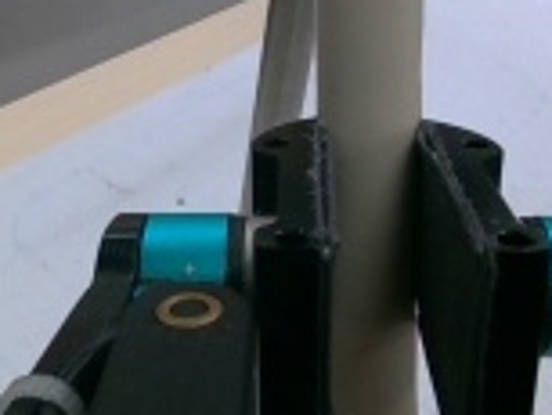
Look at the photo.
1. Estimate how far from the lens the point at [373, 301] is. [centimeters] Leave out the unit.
9.9
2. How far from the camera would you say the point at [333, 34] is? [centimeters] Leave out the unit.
9.4
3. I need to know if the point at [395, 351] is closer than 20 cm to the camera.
yes
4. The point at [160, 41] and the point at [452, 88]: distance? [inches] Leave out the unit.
9.4
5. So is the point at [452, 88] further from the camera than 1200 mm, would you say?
no
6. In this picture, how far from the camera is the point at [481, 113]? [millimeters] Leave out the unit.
600
